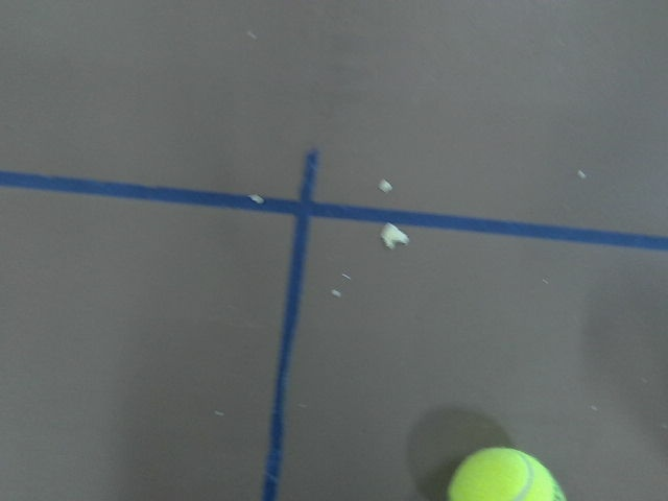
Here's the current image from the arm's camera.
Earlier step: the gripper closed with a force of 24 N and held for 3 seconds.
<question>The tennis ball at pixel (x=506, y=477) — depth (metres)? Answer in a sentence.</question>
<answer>Looking through the camera, the tennis ball at pixel (x=506, y=477) is about 0.293 meters away.</answer>
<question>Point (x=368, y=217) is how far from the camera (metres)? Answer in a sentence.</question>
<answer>Looking through the camera, point (x=368, y=217) is about 0.323 meters away.</answer>
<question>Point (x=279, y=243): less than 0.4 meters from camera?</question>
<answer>yes</answer>
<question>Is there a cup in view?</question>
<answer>No, there isn't.</answer>
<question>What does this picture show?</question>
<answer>It shows a grey-brown surface marked with crossing blue lines, with pale scraps scattered on it and a yellow-green ball at the bottom edge.</answer>
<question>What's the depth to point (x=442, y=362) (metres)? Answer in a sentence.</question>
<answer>From the viewpoint of this photo, point (x=442, y=362) is 0.327 meters away.</answer>
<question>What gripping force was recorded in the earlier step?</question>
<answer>24 N</answer>
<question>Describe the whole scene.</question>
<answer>A plain grey-brown surface is crossed by two blue lines that meet left of the middle. Small pale bits are scattered over it, with a larger white piece near the crossing. A bright yellow-green ball is partly in view at the bottom edge, with a dark shadow beside it.</answer>
